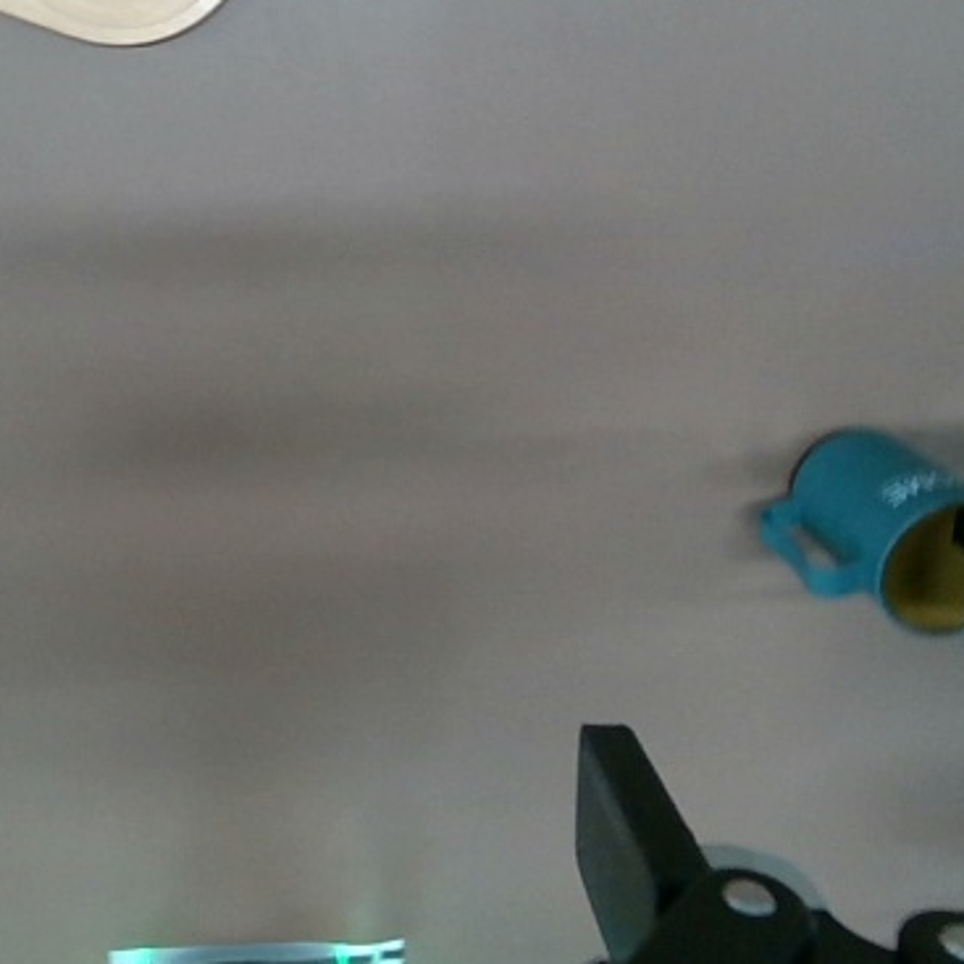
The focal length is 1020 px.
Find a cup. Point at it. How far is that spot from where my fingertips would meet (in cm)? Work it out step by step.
Where the fingertips would meet: pixel (282, 737), depth ≈ 16.4 cm
Cup: pixel (860, 524), depth ≈ 51.8 cm
Ahead = object depth − fingertip depth = 51.8 − 16.4 = 35.4 cm
Right of the fingertips ≈ 27.3 cm
Down from the fingertips ≈ 2.5 cm
Straight-line distance = √(ahead² + right² + down²) = √(35.4² + 27.3² + 2.5²) = 44.8 cm
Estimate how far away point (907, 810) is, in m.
0.683
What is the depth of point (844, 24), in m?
0.517
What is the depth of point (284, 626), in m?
0.606
